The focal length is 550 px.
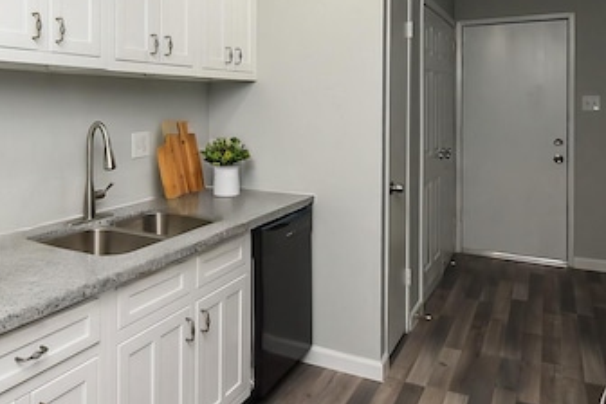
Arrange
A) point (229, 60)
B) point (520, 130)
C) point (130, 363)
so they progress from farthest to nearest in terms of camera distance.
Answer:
point (520, 130) → point (229, 60) → point (130, 363)

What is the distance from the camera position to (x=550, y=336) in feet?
11.7

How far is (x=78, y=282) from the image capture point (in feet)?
4.89

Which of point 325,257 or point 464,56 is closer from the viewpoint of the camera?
point 325,257

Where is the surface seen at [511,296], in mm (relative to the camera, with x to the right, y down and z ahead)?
(1431, 634, 4204)

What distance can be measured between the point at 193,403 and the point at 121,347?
0.52m

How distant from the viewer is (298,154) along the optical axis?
2.95 meters

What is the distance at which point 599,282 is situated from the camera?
4585mm

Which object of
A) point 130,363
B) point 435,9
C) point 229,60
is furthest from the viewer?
point 435,9

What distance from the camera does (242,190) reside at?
3.07 meters

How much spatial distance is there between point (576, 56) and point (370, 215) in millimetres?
2874

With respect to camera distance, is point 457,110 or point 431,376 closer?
point 431,376

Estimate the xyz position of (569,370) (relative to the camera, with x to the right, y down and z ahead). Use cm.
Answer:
(133, 83, 315)

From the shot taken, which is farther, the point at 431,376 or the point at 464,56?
the point at 464,56

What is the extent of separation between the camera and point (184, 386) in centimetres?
204

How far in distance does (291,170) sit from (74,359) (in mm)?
1693

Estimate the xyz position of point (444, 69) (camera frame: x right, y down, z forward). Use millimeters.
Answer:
(1094, -1056, 4380)

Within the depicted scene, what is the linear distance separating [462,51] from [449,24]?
0.49 metres

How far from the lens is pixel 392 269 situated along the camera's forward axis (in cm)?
308

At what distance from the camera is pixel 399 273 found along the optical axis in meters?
3.26

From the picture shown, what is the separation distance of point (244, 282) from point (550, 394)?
1592 millimetres

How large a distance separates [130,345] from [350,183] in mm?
1474

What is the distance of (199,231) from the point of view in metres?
2.07
